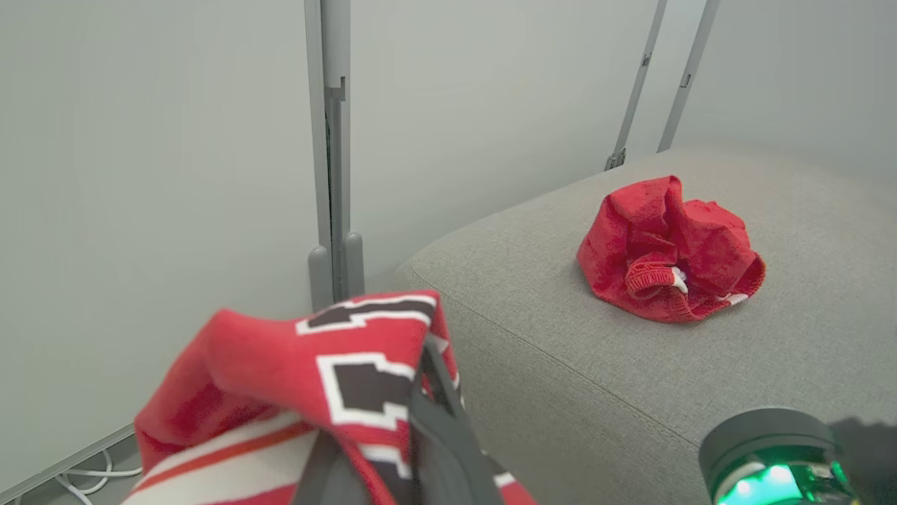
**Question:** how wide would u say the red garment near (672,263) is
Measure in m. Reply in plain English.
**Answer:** The true width of the red garment near (672,263) is 0.12 m.

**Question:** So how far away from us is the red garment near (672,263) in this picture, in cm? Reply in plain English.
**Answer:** The red garment near (672,263) appears at a camera distance of 44 cm.

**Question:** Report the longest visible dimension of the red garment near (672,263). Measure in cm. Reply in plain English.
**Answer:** The overall length of the red garment near (672,263) works out to 17 cm.

